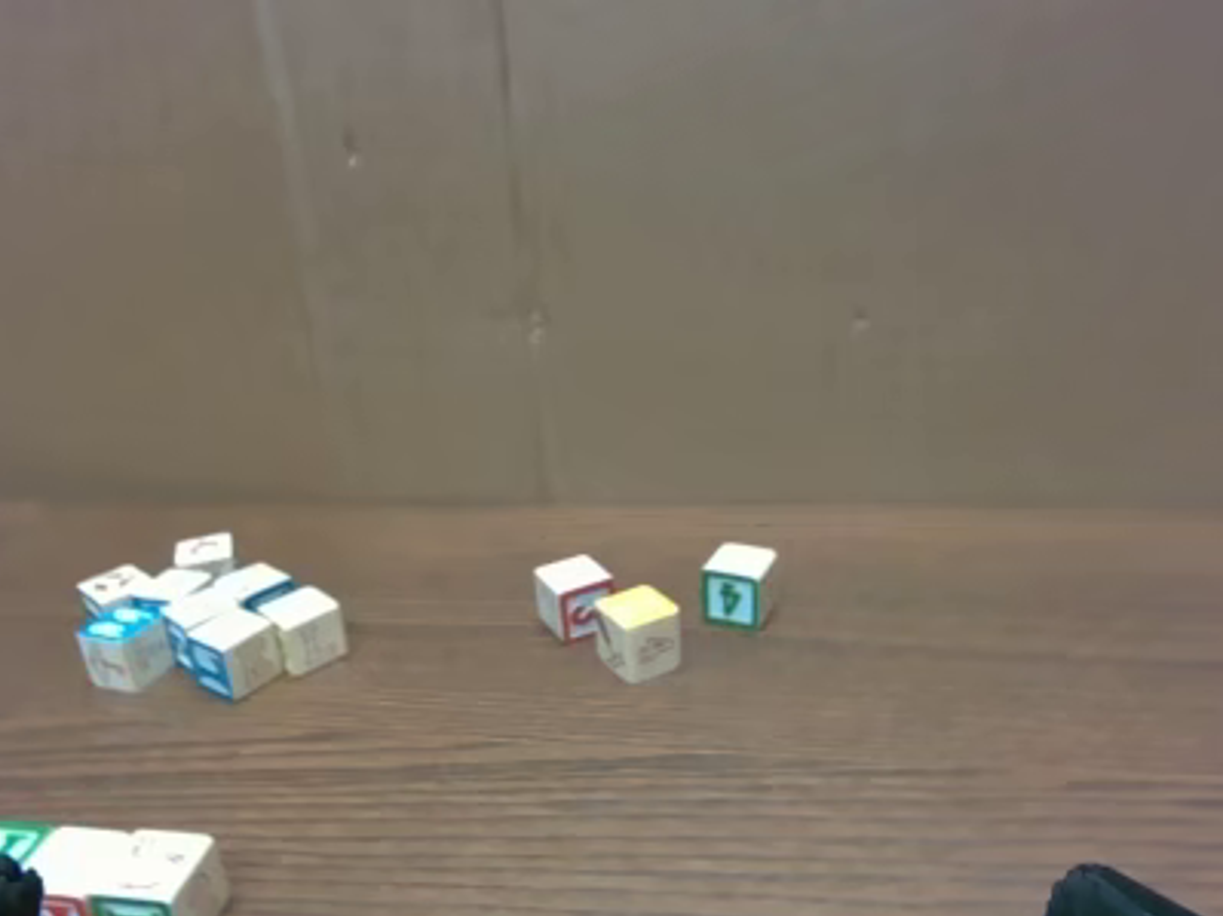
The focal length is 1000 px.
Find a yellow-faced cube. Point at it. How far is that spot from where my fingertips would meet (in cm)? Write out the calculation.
Where the fingertips would meet: pixel (565, 912), depth ≈ 9.5 cm
Yellow-faced cube: pixel (632, 614), depth ≈ 45.4 cm
Forward = object depth − fingertip depth = 45.4 − 9.5 = 35.9 cm
Right of the fingertips ≈ 3.0 cm
Down from the fingertips ≈ -0.4 cm
Straight-line distance = √(forward² + right² + down²) = √(35.9² + 3.0² + (-0.4)²) = 36.0 cm
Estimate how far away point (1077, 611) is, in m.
0.48
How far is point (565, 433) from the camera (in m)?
0.64
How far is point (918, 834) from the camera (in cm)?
35.3
